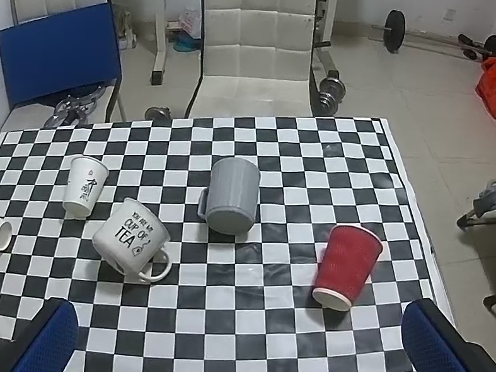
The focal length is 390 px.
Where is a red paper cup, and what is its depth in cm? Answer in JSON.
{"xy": [353, 249], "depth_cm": 55.4}
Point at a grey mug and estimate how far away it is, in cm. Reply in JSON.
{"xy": [227, 203], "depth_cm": 60.2}
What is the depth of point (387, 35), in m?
2.466
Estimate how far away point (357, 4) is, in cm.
241.5
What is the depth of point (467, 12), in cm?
243.5
